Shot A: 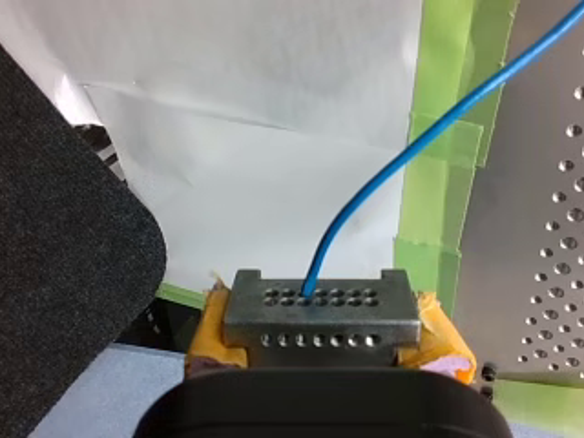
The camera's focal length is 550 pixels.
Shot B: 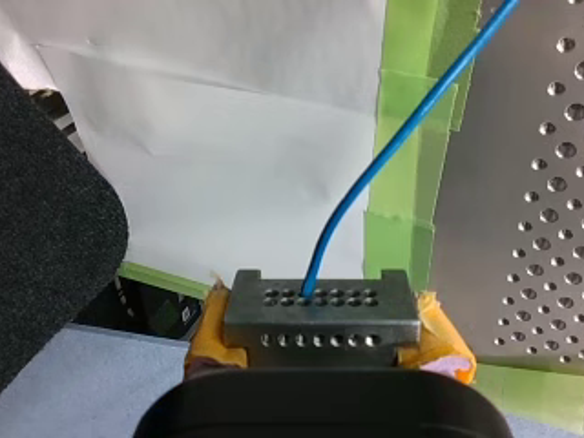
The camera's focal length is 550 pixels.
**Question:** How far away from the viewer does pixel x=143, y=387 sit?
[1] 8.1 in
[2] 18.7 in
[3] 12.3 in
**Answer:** [2] 18.7 in

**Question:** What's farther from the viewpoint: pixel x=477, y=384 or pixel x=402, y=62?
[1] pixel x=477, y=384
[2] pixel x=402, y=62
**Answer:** [1] pixel x=477, y=384

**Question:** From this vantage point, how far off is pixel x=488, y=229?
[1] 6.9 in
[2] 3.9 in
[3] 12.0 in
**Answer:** [3] 12.0 in

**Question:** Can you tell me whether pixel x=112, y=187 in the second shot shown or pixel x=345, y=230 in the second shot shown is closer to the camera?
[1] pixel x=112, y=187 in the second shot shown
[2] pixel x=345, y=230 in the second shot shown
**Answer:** [2] pixel x=345, y=230 in the second shot shown

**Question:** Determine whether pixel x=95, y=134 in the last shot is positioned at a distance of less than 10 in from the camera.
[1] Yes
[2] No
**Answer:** [2] No

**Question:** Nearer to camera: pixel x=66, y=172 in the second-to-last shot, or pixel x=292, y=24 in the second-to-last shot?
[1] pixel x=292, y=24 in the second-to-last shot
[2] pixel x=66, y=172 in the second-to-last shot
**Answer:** [1] pixel x=292, y=24 in the second-to-last shot

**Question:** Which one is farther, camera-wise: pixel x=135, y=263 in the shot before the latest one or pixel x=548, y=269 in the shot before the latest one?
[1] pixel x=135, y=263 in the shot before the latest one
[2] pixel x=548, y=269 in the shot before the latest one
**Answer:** [1] pixel x=135, y=263 in the shot before the latest one

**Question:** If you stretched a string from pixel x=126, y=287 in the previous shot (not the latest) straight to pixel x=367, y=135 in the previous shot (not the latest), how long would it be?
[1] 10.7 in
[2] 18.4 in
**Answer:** [1] 10.7 in

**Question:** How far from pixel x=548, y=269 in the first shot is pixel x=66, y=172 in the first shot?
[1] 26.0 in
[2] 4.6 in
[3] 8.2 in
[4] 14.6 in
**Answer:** [4] 14.6 in

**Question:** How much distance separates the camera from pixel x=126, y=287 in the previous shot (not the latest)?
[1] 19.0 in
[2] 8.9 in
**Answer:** [1] 19.0 in

